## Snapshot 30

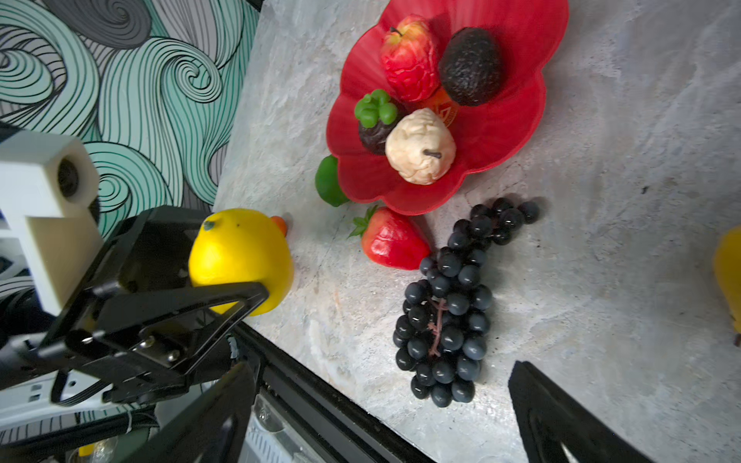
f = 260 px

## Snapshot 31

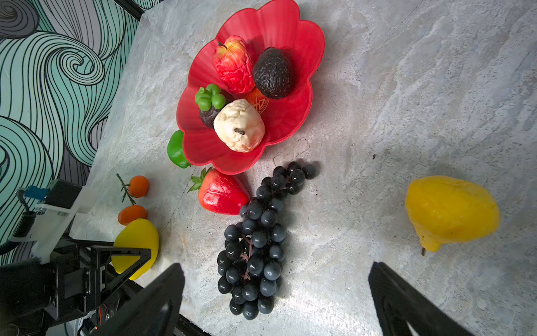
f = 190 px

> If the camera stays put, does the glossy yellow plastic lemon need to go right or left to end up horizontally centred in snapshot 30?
Right
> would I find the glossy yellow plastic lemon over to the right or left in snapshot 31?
Left
